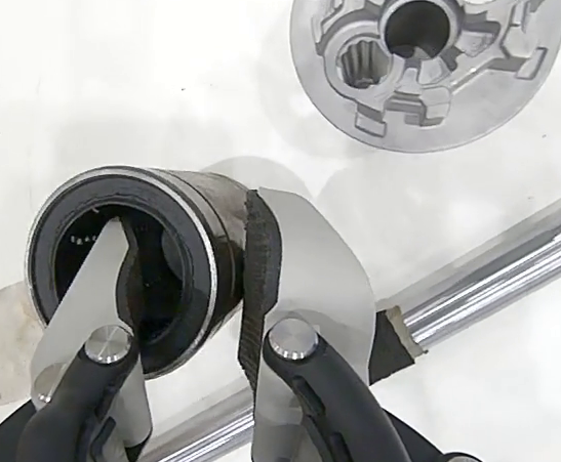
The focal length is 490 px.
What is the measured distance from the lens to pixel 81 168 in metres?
0.184

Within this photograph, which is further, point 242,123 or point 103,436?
point 242,123

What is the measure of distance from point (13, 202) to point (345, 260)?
0.152 metres

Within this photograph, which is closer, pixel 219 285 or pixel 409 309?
pixel 219 285

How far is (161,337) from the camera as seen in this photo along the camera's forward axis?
108 mm

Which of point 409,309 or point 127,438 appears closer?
point 127,438

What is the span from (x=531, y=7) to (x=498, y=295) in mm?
84

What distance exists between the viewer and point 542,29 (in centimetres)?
9.7

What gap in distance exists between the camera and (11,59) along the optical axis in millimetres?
184

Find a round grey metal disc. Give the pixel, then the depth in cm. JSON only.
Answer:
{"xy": [426, 22], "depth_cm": 10.1}

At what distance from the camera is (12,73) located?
0.185 m

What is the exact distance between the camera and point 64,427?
0.238 feet

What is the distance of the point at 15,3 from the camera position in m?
0.182

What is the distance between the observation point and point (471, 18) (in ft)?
0.324

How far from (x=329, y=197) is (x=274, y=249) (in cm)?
7.2

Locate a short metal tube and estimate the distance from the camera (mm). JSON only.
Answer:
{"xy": [214, 244], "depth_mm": 103}

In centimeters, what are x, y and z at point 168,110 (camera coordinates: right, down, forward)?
(-4.2, -4.3, 17.5)

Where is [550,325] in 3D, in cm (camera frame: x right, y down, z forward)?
(8.4, 3.0, 15.8)

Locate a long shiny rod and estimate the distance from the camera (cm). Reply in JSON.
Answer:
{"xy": [539, 249], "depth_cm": 14.6}

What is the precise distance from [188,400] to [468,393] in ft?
0.325
